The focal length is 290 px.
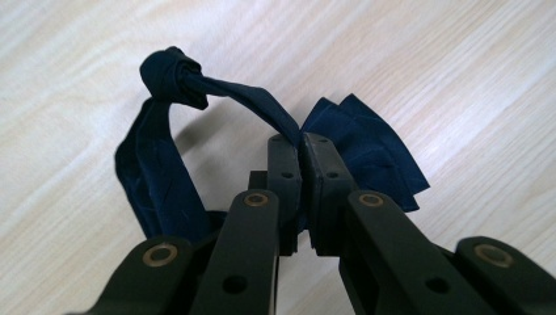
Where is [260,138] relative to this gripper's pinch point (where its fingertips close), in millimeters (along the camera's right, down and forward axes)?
(-13, -5, 30)

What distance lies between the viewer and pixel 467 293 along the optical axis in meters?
0.048

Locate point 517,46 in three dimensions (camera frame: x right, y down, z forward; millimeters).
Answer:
(119, -55, 141)

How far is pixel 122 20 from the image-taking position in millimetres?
139

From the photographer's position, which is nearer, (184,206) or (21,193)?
(184,206)

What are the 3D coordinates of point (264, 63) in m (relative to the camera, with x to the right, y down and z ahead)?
(-0.007, -0.046, 0.139)

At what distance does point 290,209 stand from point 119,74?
11.1 cm

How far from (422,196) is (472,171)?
28 millimetres

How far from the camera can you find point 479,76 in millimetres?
140

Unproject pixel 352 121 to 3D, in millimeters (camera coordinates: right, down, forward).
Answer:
(32, -16, 123)

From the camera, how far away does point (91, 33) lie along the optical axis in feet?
0.455

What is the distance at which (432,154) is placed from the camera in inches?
5.45

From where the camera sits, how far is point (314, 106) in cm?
13.5

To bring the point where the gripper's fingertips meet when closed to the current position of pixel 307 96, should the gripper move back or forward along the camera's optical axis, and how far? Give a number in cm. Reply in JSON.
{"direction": "forward", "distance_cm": 3.1}

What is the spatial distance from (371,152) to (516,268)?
0.068 meters

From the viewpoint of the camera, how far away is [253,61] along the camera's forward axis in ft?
0.456

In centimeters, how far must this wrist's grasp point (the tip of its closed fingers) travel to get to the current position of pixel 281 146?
0.6

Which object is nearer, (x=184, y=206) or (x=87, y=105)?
(x=184, y=206)

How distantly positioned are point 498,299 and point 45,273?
176 mm

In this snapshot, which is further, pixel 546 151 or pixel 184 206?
pixel 546 151

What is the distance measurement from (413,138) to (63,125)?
0.171 m

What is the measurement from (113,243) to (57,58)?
3.72 inches

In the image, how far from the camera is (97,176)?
5.39 inches

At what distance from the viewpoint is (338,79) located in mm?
139

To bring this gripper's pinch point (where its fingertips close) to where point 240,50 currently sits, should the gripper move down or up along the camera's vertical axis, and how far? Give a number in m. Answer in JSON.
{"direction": "up", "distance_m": 0.048}
